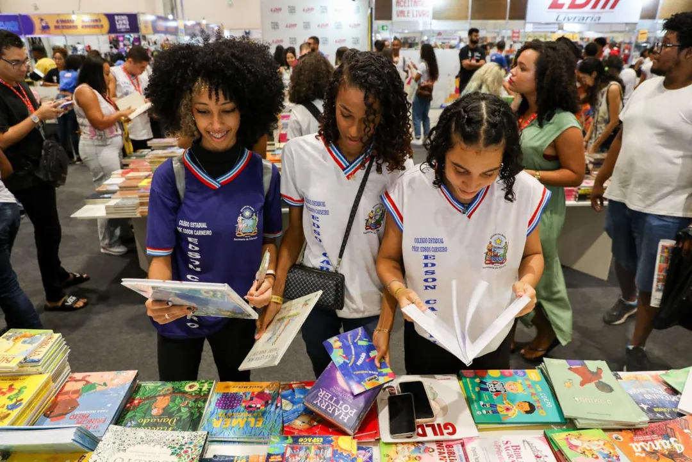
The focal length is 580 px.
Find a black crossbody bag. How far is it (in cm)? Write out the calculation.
Position in the image: (322, 278)
Opposite edges: (316, 307), (373, 156)
Size in pixels = √((373 - 316)² + (307 - 156)²) = 161 px
Real size ≈ 48.8 cm
Depth = focal length · real size / size in pixels = 580 · 48.8 / 161 = 175.8 cm
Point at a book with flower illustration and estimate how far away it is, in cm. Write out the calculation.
Position in the image: (166, 405)
Opposite edges: (120, 414), (208, 398)
Size in pixels = √((208 - 120)² + (414 - 398)²) = 89 px
Real size ≈ 24.6 cm
Depth = focal length · real size / size in pixels = 580 · 24.6 / 89 = 160.3 cm
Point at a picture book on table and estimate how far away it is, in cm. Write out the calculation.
Position in the image: (510, 397)
Opposite edges: (464, 387), (559, 407)
Size in pixels = √((559 - 464)² + (407 - 387)²) = 97 px
Real size ≈ 27.0 cm
Depth = focal length · real size / size in pixels = 580 · 27.0 / 97 = 161.4 cm
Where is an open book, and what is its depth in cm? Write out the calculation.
Position in the image: (460, 332)
Opposite edges: (418, 325), (528, 303)
Size in pixels = √((528 - 418)² + (325 - 303)²) = 112 px
Real size ≈ 27.0 cm
Depth = focal length · real size / size in pixels = 580 · 27.0 / 112 = 139.8 cm
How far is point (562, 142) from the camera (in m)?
2.393
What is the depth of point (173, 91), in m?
1.766
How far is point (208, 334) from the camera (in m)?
1.813
